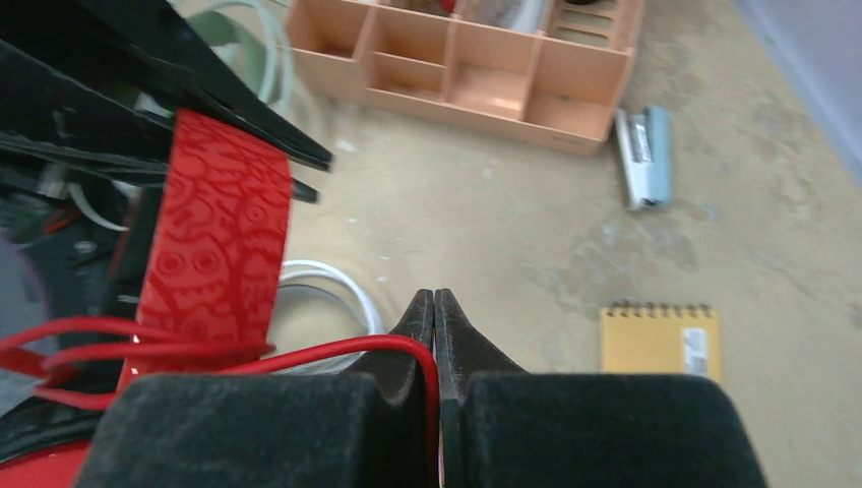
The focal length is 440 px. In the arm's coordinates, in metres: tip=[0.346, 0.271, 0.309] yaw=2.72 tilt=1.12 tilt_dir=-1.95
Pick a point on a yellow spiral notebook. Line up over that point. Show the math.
Yellow spiral notebook: at (660, 338)
Going straight down, the gripper lands at: (464, 332)
Gap right in the image ≈ 0.184 m
Gap up in the image ≈ -0.007 m
Image right, in the arm's axes = (cos(yaw), sin(yaw)) = (cos(2.72), sin(2.72)) = (-0.912, 0.409)
Image up, in the arm's axes = (-sin(yaw), cos(yaw)) = (-0.409, -0.912)
Move = gap right × image right + gap up × image up = 0.184 × (-0.912, 0.409) + (-0.007) × (-0.409, -0.912) = (-0.165, 0.082) m
New position = tip + move = (0.346, 0.271) + (-0.165, 0.082) = (0.181, 0.353) m
Length of the move = √((-0.165)² + 0.082²) = 0.184 m
Lined up to begin with (within 0.02 m)? 0.184 ≥ 0.02, so no
